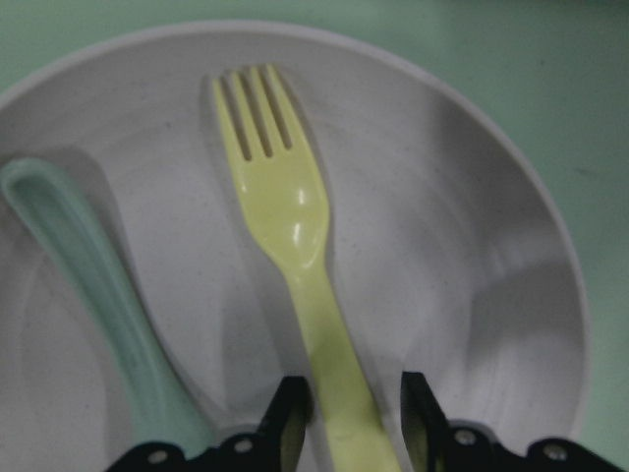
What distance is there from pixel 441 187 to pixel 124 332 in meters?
0.11

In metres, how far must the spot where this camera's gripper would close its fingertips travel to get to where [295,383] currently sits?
0.03

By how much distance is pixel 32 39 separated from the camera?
126 mm

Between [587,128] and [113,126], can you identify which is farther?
[587,128]

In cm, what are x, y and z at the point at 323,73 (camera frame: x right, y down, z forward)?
(0.2, -4.4, 12.3)

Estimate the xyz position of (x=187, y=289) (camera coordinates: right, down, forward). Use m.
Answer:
(-0.040, 0.016, 0.143)

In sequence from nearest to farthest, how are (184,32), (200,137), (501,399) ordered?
(184,32) → (200,137) → (501,399)

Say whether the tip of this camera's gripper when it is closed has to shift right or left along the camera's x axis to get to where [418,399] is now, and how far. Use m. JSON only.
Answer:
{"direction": "right", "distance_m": 0.018}

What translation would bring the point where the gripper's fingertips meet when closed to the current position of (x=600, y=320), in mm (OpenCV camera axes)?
(89, -28, 2)

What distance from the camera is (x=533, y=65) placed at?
0.14 meters

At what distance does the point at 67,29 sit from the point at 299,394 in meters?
0.13

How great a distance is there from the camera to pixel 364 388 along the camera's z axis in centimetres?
14.8

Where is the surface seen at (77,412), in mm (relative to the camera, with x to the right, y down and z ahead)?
(-76, 56, 145)

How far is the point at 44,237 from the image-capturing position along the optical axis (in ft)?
0.42

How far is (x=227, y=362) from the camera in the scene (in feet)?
0.49

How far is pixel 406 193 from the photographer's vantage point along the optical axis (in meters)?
0.14

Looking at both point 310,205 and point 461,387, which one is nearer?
point 310,205

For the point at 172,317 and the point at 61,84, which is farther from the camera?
the point at 172,317

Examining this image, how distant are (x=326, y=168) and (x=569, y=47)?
86mm

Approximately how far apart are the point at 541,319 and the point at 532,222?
3.2 centimetres

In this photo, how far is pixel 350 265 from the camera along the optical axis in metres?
0.15

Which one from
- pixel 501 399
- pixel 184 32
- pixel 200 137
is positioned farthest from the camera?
pixel 501 399

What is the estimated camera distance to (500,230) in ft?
0.46

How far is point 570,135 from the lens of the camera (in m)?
0.15

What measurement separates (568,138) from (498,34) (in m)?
0.04
